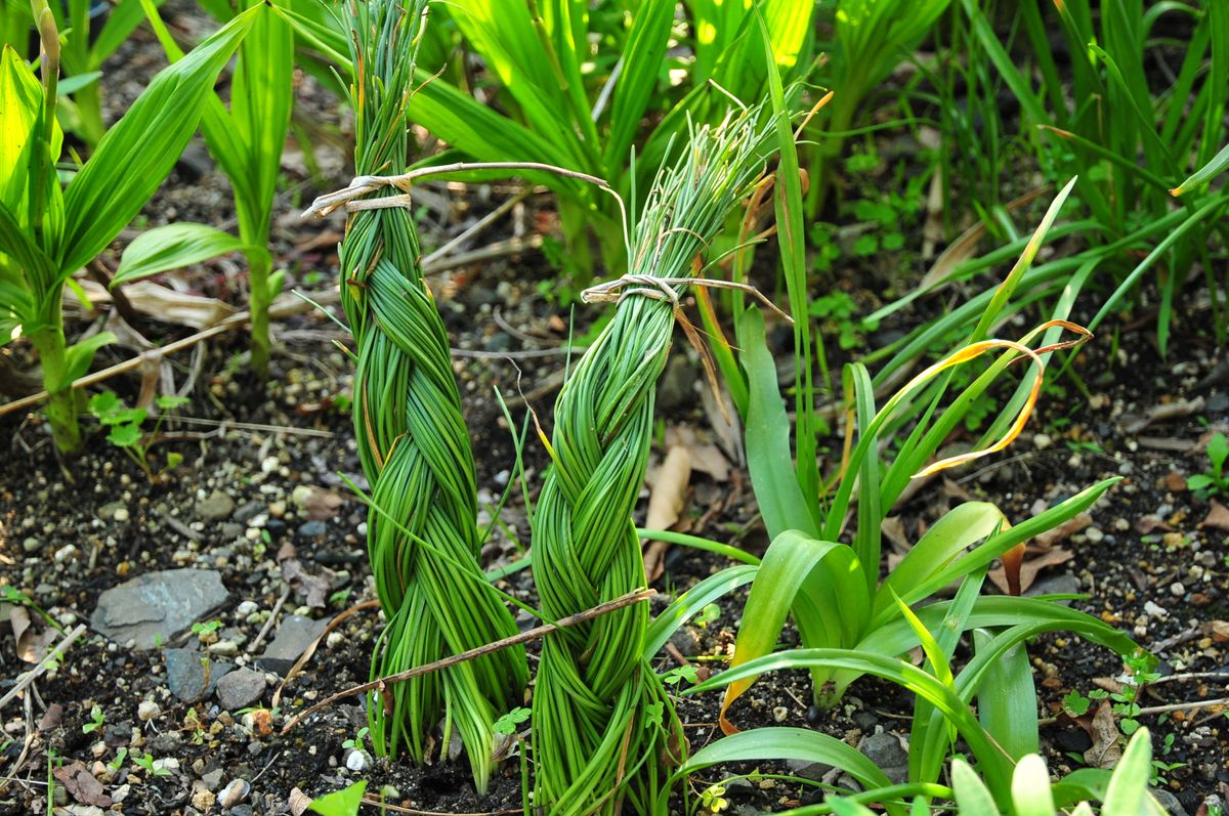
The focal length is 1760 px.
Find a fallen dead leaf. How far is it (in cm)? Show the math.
Position in the image: (666, 505)
Endpoints: (649, 582), (680, 445)
Apparent size = √((680 − 649)² + (582 − 445)²) = 140 px
Actual size ≈ 6.9 cm
Depth = focal length × actual size ÷ apparent size = 1760 × 6.9 ÷ 140 = 86.7 cm
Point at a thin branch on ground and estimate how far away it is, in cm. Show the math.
Position in the image: (477, 652)
Endpoints: (282, 726), (650, 590)
Apparent size = √((650 − 282)² + (726 − 590)²) = 392 px
Actual size ≈ 14.5 cm
Depth = focal length × actual size ÷ apparent size = 1760 × 14.5 ÷ 392 = 65.1 cm
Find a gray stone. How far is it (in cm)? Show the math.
Position in the image: (158, 606)
Endpoints: (91, 626), (223, 587)
Apparent size = √((223 − 91)² + (626 − 587)²) = 138 px
Actual size ≈ 6.4 cm
Depth = focal length × actual size ÷ apparent size = 1760 × 6.4 ÷ 138 = 81.6 cm
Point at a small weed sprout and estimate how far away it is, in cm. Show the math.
Position in the image: (131, 428)
Endpoints: (96, 393), (177, 466)
Apparent size = √((177 − 96)² + (466 − 393)²) = 109 px
Actual size ≈ 5.4 cm
Depth = focal length × actual size ÷ apparent size = 1760 × 5.4 ÷ 109 = 87.2 cm
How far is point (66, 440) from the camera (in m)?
0.870
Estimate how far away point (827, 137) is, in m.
0.969
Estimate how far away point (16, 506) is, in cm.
85.7
